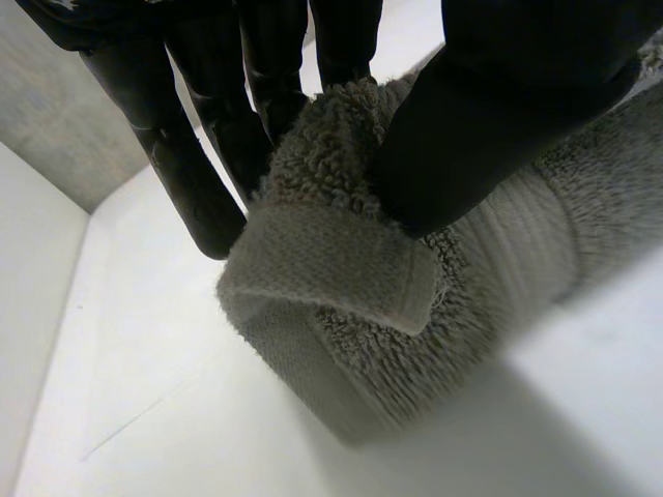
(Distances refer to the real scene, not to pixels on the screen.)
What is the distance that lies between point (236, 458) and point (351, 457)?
0.064 meters

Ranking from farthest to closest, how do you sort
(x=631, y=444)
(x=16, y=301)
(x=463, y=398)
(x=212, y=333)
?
(x=16, y=301)
(x=212, y=333)
(x=463, y=398)
(x=631, y=444)

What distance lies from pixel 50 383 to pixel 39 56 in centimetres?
48.6

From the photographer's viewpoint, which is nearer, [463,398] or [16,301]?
[463,398]

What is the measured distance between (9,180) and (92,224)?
117 millimetres

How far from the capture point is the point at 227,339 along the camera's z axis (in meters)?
0.265

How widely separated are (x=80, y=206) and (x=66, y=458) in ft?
1.748

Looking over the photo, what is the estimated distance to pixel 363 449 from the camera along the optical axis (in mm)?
175

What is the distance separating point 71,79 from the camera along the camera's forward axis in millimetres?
604

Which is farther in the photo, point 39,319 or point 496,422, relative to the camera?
point 39,319

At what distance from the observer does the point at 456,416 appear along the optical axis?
0.541ft

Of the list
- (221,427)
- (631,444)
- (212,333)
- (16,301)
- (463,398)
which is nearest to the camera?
(631,444)

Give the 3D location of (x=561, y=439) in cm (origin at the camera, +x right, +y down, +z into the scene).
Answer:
(8.2, 6.7, 14.4)

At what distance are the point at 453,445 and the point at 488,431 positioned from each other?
0.048 ft

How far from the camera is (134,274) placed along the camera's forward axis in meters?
0.410

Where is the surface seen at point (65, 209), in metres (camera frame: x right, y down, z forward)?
(-0.415, -0.066, 0.627)

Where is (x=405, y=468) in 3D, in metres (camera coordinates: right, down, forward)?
(0.029, 0.087, 0.162)

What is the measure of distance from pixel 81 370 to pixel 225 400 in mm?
187

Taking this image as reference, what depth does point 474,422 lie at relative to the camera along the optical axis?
16.0 centimetres

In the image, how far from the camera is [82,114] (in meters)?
0.630

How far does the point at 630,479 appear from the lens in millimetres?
128

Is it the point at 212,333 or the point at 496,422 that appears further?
the point at 212,333

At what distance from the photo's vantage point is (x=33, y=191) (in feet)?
1.908
